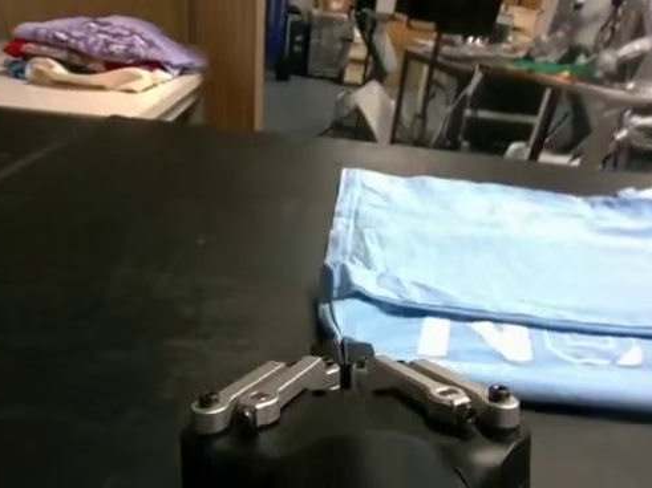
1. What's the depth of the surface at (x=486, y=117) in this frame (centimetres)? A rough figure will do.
About 382 cm.
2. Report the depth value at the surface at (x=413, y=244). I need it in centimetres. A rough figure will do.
33 cm, roughly.
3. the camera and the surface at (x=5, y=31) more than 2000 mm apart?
no
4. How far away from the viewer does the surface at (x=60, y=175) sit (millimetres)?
Approximately 376 mm.
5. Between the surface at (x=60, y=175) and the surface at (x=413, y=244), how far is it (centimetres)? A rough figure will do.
Roughly 31 cm in a straight line.
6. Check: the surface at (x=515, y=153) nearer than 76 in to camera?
no
